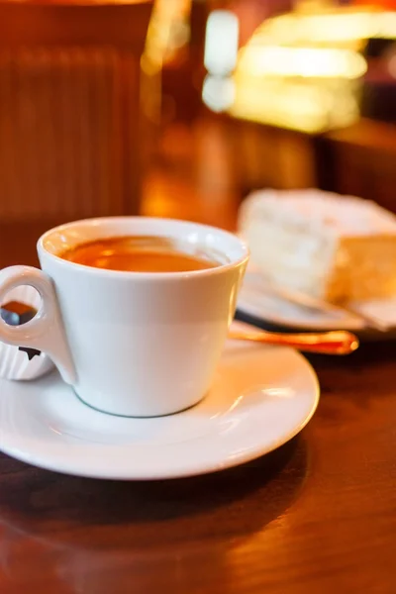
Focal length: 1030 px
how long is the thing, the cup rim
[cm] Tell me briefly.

Around 8.5 cm long.

